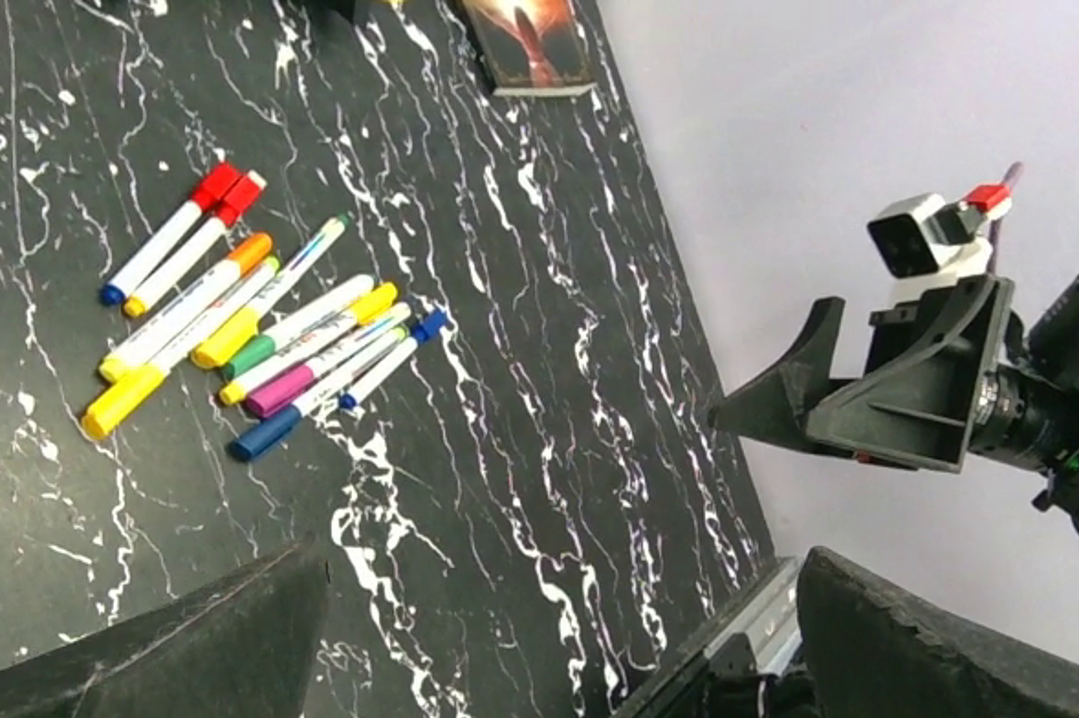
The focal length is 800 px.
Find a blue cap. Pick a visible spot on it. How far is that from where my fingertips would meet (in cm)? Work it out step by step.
Where the fingertips would meet: at (556, 547), depth ~ 14.9 cm
Blue cap: at (248, 447), depth ~ 39.3 cm
Forward = object depth - fingertip depth = 39.3 - 14.9 = 24.4 cm
Right of the fingertips ~ -15.6 cm
Down from the fingertips ~ -1.8 cm
Distance = sqrt(forward**2 + right**2 + down**2) = sqrt(24.4**2 + (-15.6)**2 + (-1.8)**2) = 29.0 cm
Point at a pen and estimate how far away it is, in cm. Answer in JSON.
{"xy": [222, 178], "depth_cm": 41.2}
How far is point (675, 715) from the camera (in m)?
0.630
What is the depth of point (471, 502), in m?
0.521
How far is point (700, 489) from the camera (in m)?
0.772
